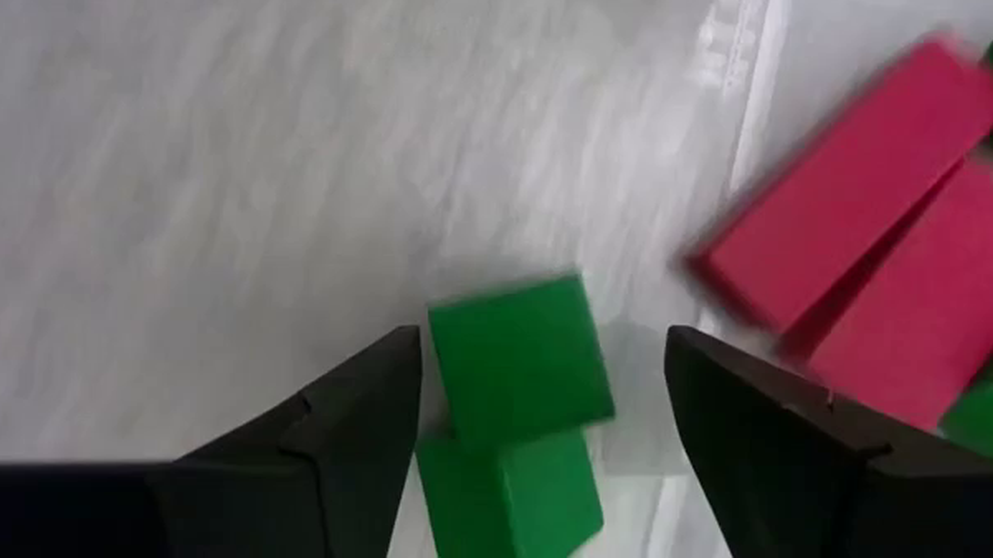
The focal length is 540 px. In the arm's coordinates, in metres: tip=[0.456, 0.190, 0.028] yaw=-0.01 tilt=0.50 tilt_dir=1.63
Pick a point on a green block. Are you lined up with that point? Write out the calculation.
Green block: at (517, 360)
Where the gripper would land: (536, 350)
Offset right in the image ≈ -0.004 m
Offset up in the image ≈ -0.002 m
Image right, in the arm's axes = (cos(yaw), sin(yaw)) = (cos(-0.01), sin(-0.01)) = (1.000, -0.010)
Image up, in the arm's axes = (-sin(yaw), cos(yaw)) = (0.010, 1.000)
Move = offset right × image right + offset up × image up = -0.004 × (1.000, -0.010) + (-0.002) × (0.010, 1.000) = (-0.004, -0.002) m
Target = tip + move = (0.456, 0.190) + (-0.004, -0.002) = (0.452, 0.188) m
Length of the move = √((-0.004)² + (-0.002)²) = 0.004 m
Lined up (within 0.02 m)? 0.004 < 0.02, so yes
